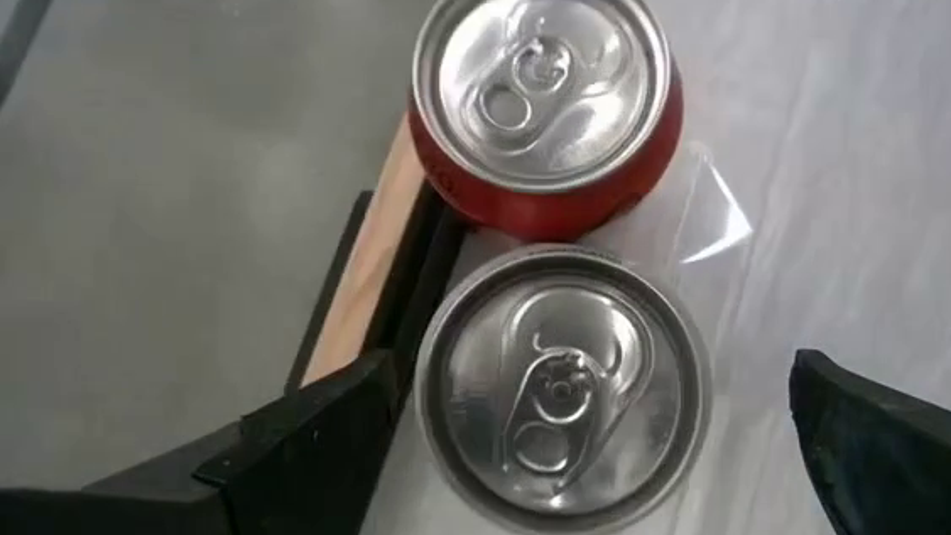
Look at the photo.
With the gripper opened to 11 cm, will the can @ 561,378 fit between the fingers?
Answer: yes
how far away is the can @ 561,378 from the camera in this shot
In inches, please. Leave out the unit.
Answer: 4.0
